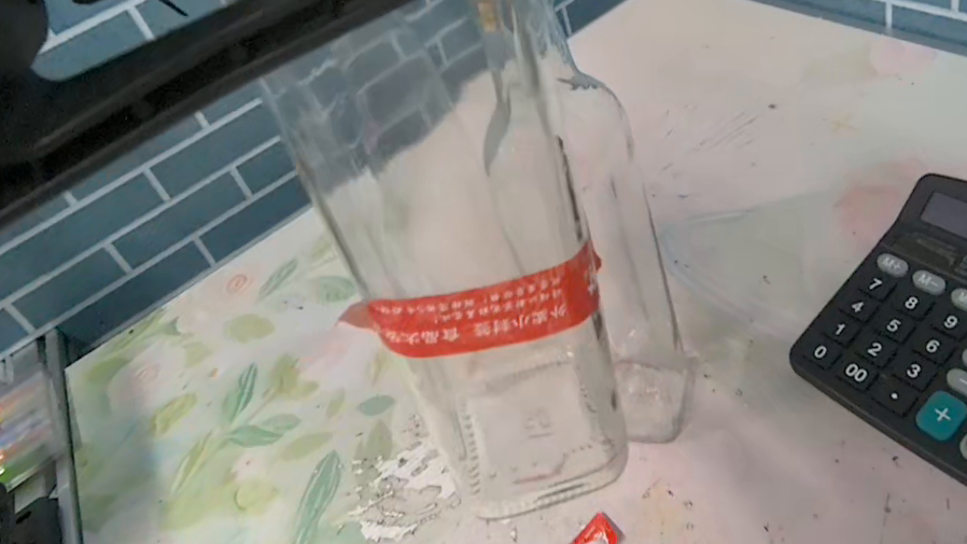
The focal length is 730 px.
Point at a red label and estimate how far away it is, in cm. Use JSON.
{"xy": [509, 312], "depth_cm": 17.6}
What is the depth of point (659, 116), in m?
0.655
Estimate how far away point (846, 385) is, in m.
0.392
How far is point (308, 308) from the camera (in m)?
0.592
